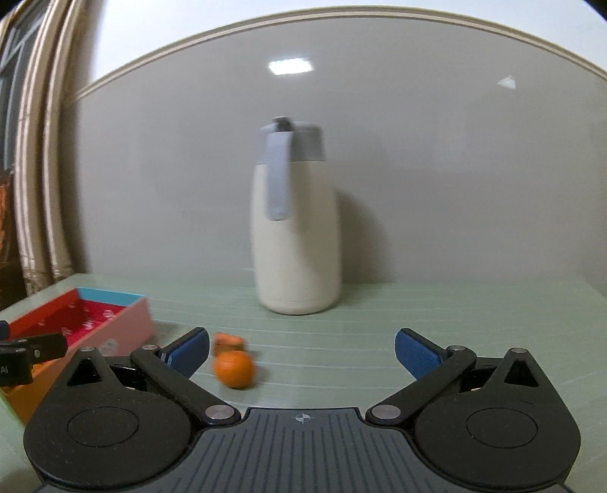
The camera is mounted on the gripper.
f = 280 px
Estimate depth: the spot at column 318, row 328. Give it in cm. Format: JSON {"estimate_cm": 35.6}
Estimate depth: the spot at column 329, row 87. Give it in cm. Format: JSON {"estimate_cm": 43.9}
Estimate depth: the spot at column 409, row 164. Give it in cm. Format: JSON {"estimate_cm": 45.0}
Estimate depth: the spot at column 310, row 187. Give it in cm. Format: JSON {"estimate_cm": 34.8}
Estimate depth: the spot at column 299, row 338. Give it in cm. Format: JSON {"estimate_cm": 33.7}
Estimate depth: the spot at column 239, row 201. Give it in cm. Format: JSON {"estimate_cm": 52.7}
